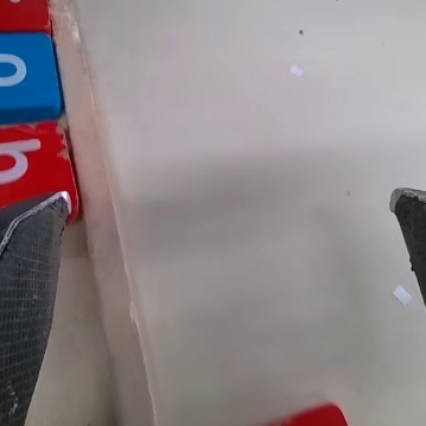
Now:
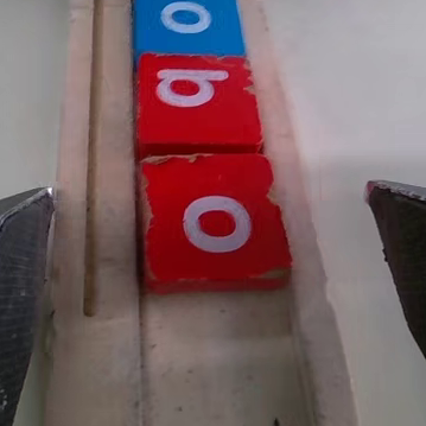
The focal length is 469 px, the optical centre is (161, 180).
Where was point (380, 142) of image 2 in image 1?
[188, 168]
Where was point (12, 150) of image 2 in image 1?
out of view
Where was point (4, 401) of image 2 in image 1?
on the gripper
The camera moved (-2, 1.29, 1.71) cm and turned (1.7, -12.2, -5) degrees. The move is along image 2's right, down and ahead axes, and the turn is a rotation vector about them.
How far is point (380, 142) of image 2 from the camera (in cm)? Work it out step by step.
Same point in image 1: (188, 168)
Lens distortion: small
With the camera's turn undone = (188, 168) rotated by (-1.7, 12.2, 5) degrees = (291, 189)
Disparity in x = 291 - 380 = -89 px
Pixels from centre = 291 - 161 = 130 px
Depth = (focal length · move right - pixels from centre · move ahead) / disparity = (469 · (-2) - 130 · 1.71) / (-89) = (-938 - 222.3) / (-89) = -1160.3 / (-89) = 13.0 cm
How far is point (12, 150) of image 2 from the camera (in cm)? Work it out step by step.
Same point in image 1: out of view, so can't triangulate
Estimated depth ≈ 12.0 cm
